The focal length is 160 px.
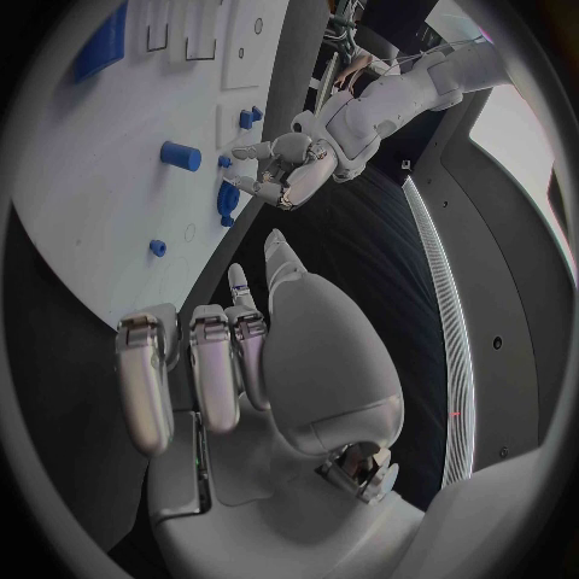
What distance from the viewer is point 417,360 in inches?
32.38

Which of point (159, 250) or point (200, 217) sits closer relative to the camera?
point (159, 250)

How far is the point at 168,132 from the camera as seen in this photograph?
97mm

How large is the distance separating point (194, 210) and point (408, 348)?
118.9 cm

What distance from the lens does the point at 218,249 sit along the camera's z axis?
333 millimetres

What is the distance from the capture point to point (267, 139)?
35.3cm

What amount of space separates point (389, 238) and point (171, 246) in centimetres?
164.5

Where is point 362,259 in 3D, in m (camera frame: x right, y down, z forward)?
(0.536, -0.164, 1.046)

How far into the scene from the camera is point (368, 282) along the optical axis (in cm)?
97.1

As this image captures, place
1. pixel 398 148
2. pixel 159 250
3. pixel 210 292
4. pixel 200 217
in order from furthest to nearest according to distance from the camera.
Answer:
pixel 398 148
pixel 210 292
pixel 200 217
pixel 159 250

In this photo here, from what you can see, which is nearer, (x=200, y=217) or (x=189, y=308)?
(x=200, y=217)

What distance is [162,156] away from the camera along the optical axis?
0.099 m

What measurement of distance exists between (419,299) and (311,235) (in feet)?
3.317

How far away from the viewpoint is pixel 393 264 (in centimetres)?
115.5

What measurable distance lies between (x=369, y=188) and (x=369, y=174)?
0.545 metres

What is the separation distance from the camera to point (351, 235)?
1.128 meters

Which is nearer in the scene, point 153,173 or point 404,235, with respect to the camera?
point 153,173

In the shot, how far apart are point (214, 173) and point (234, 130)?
62 mm

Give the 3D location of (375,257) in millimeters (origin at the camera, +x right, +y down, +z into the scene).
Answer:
(686, -194, 1111)

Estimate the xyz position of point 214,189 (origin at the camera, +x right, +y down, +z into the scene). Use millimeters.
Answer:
(-111, -124, 221)

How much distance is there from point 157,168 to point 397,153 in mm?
3587

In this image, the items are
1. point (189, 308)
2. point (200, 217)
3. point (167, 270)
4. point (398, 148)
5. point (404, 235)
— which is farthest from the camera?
point (398, 148)

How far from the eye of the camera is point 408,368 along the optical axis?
30.68 inches
